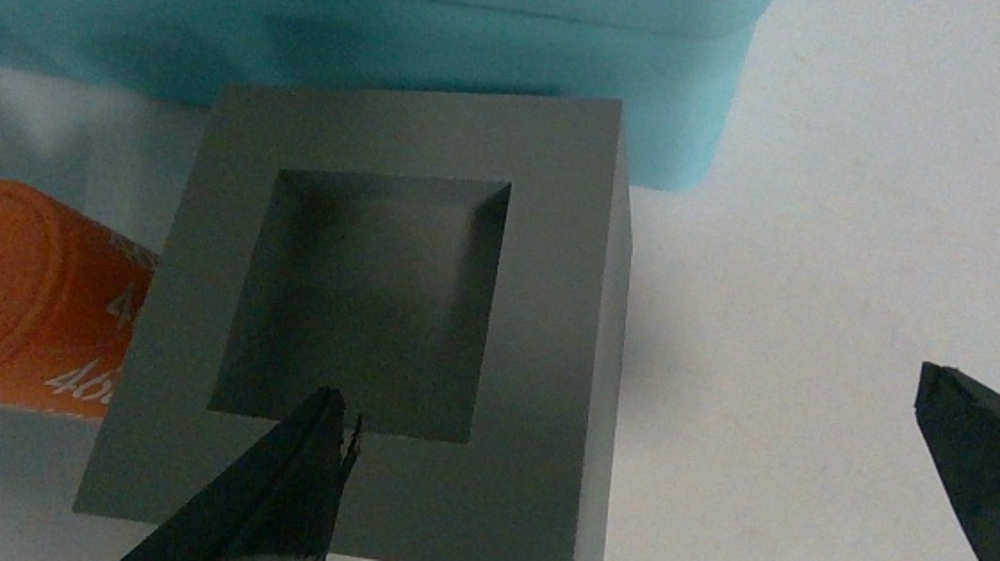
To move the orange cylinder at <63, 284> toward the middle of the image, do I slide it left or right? right
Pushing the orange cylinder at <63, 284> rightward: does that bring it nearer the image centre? yes
